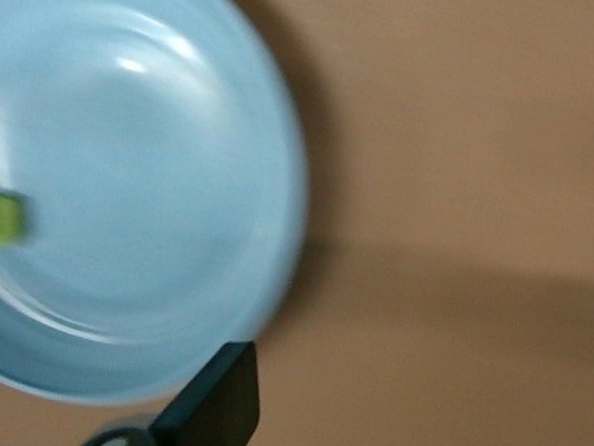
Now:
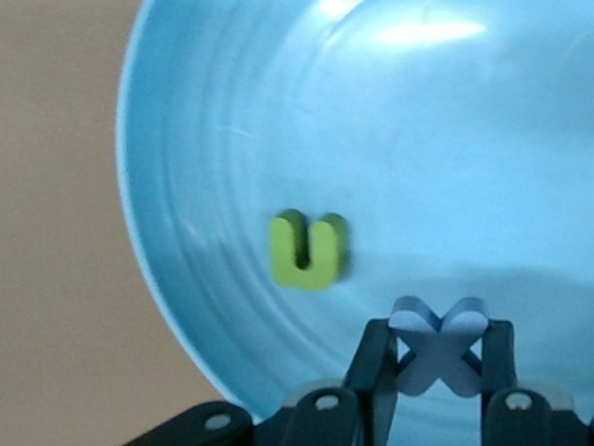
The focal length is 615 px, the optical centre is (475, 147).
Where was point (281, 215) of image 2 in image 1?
out of view
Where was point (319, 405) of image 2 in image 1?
on the gripper
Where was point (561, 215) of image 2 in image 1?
[167, 195]
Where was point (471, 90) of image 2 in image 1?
[106, 107]
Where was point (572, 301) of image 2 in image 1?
[177, 256]
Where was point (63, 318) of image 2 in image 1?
out of view
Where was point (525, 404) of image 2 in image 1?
on the gripper
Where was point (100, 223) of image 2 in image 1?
out of view
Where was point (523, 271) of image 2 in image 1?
[144, 234]
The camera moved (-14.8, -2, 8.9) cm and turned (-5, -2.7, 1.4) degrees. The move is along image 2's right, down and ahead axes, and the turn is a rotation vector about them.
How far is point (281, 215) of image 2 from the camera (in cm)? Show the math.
Same point in image 1: out of view, so can't triangulate
Depth ~ 19.3 cm
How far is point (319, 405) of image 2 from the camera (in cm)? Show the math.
Same point in image 1: it moves with the camera, so can't triangulate
Depth ~ 11.7 cm
